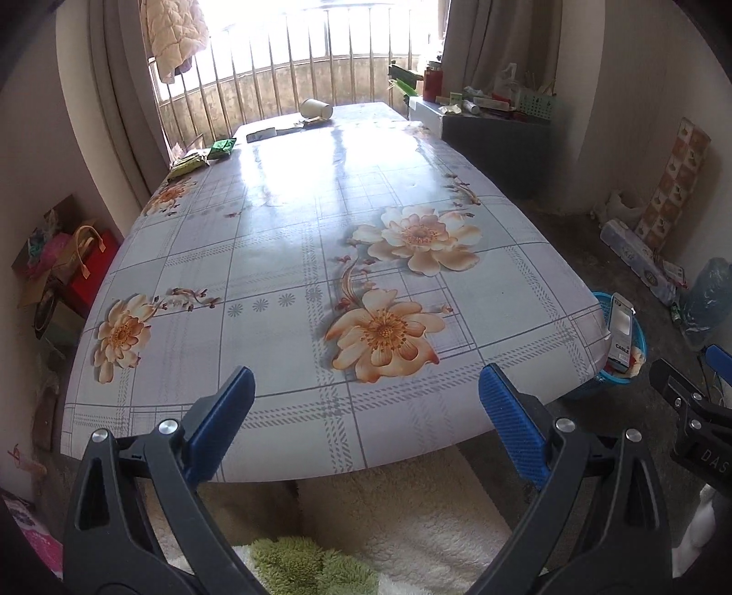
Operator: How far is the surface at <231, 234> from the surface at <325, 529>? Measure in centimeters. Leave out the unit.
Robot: 31.5
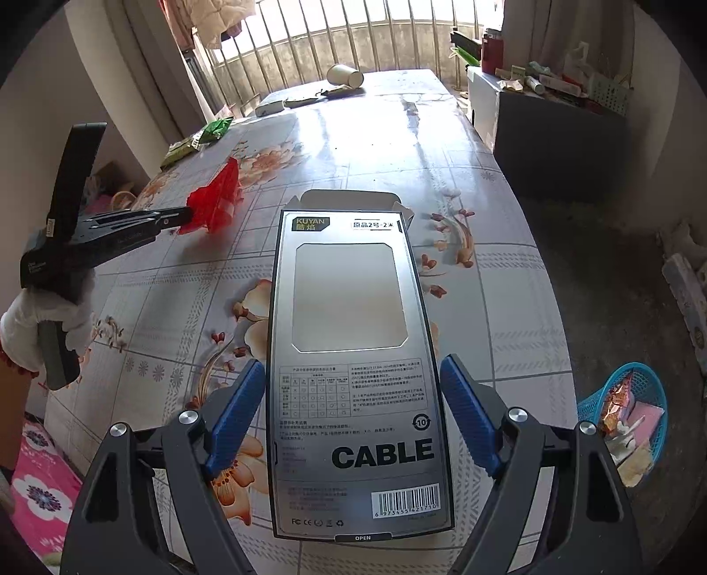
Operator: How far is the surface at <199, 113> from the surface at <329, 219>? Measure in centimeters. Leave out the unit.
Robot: 124.1
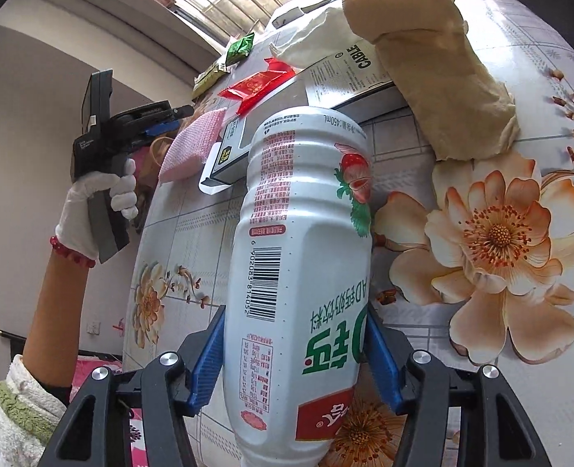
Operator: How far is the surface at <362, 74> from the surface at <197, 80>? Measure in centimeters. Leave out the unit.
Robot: 42.9
